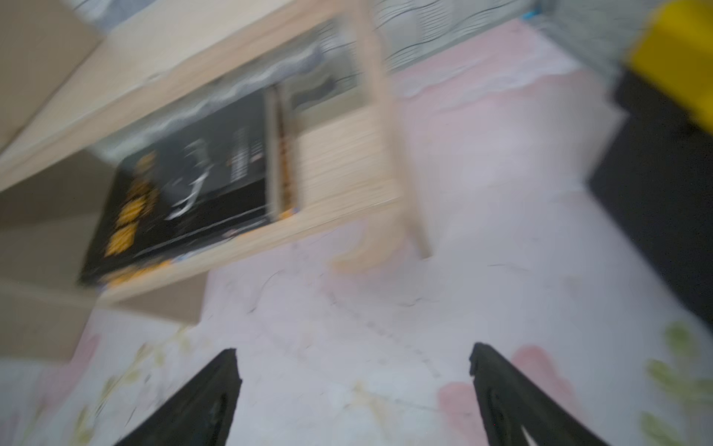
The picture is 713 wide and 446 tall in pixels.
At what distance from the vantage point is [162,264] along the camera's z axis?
224 mm

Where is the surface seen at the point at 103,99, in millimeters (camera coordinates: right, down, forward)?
(-139, -62, 138)

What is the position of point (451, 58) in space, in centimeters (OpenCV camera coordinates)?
(17.3, -26.5, 44.0)

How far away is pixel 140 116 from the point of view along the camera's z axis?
138mm

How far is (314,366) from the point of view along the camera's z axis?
0.889 feet

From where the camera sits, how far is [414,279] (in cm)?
28.0

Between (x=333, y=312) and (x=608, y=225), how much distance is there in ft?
0.959

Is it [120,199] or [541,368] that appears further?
[120,199]

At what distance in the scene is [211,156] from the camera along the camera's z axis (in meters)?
0.257

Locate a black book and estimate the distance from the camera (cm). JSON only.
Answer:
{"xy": [194, 185], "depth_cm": 24.3}

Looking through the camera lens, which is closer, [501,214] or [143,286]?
[143,286]

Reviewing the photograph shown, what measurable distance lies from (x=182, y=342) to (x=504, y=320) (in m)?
0.401

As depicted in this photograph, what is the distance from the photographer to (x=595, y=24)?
15.34 inches

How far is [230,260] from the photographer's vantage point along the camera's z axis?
22.0 centimetres

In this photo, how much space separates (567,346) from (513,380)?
0.202 m

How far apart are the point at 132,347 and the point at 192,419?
17.22 inches

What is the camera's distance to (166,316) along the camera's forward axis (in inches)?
12.15

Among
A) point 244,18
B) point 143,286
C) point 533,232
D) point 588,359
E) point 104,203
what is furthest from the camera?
point 104,203
